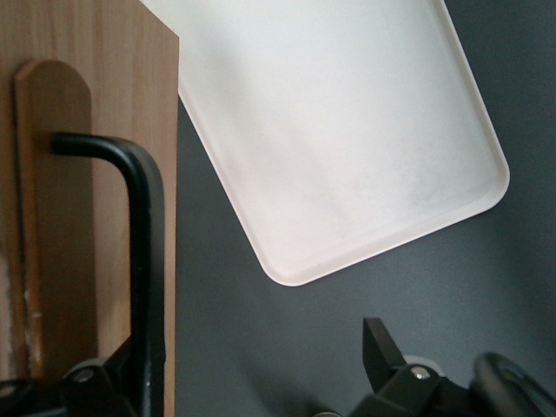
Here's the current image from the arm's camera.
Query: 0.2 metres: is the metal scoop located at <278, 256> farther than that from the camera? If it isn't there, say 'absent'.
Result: absent
Query: Could you estimate how far the spot at pixel <450, 145> is from the camera?
Result: Roughly 0.332 metres
Query: Along the viewing direction, how far away is the thin black bar handle? If it isn't there, say 'absent'.
Result: Roughly 0.105 metres
